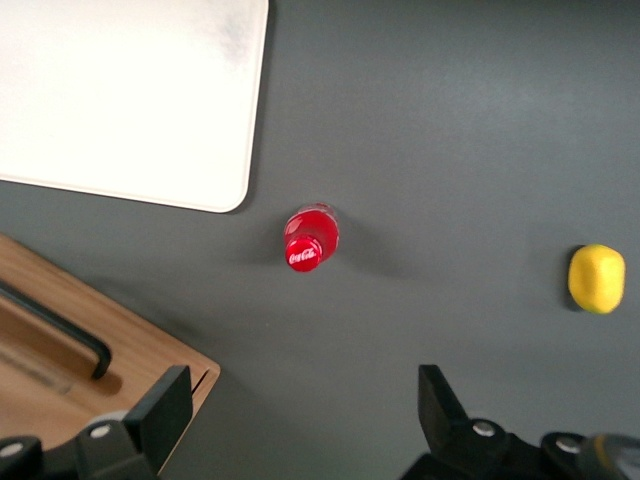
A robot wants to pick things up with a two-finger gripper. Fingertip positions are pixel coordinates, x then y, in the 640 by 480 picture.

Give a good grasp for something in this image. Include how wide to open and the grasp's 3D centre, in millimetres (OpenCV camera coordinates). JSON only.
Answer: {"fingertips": [[279, 228], [338, 246]], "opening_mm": 50, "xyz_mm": [-13, -2, 317]}

